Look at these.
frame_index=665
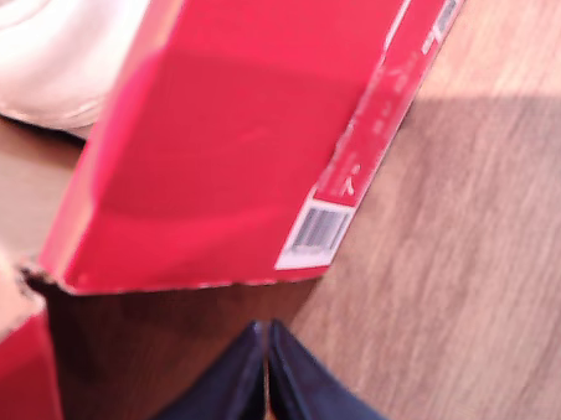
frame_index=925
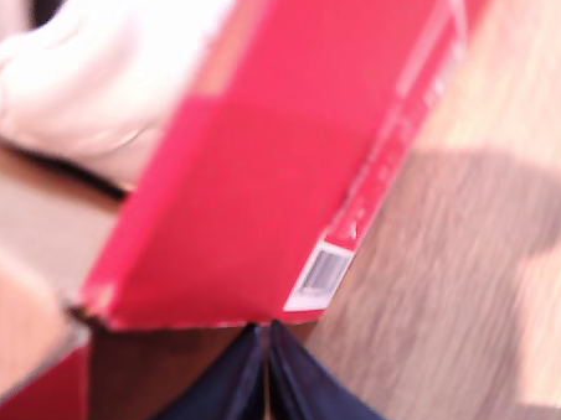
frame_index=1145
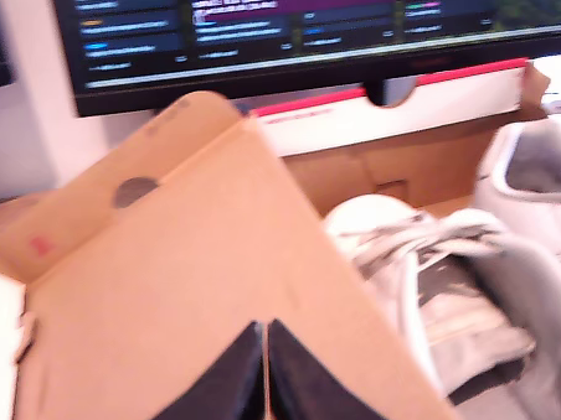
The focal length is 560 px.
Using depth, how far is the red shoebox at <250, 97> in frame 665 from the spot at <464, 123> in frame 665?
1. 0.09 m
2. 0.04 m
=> 1. 0.09 m
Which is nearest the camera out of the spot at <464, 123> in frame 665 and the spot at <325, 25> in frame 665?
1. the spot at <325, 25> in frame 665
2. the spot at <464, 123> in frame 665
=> 1. the spot at <325, 25> in frame 665
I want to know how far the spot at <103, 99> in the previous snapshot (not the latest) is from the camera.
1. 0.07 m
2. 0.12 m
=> 2. 0.12 m
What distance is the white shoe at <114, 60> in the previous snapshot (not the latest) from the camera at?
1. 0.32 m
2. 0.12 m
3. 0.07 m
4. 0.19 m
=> 2. 0.12 m
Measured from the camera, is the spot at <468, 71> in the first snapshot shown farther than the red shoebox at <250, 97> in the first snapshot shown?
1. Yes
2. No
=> 1. Yes
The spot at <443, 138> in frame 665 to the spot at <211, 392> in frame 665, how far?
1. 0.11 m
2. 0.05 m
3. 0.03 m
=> 1. 0.11 m
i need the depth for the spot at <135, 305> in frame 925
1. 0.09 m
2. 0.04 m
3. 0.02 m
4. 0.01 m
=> 1. 0.09 m
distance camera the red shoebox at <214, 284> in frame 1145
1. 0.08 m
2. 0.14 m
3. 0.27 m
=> 3. 0.27 m
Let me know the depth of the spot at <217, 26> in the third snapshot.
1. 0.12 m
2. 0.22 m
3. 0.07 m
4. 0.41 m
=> 4. 0.41 m
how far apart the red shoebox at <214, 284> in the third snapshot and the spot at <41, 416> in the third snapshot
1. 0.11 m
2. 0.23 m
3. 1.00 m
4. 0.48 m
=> 1. 0.11 m
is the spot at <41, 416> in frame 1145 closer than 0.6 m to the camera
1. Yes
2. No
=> 1. Yes
